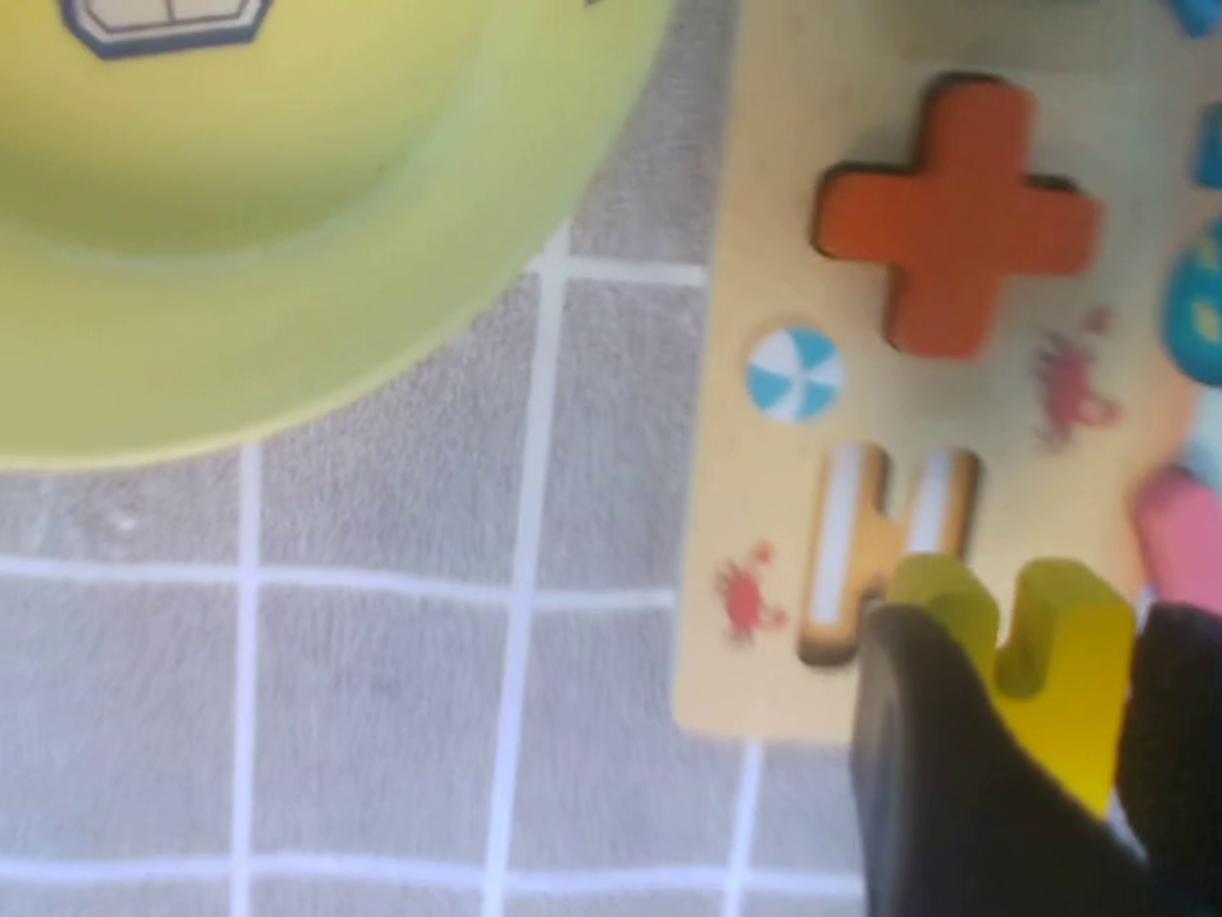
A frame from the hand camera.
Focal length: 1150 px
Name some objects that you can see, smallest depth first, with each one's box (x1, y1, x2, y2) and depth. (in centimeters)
- yellow plate: [0, 0, 670, 468]; 14.6 cm
- orange cross puzzle piece: [813, 78, 1104, 359]; 14.9 cm
- blue puzzle piece: [1195, 105, 1222, 189]; 15.5 cm
- wooden puzzle board: [674, 0, 1216, 741]; 16.6 cm
- pink puzzle piece: [1136, 468, 1222, 615]; 16.8 cm

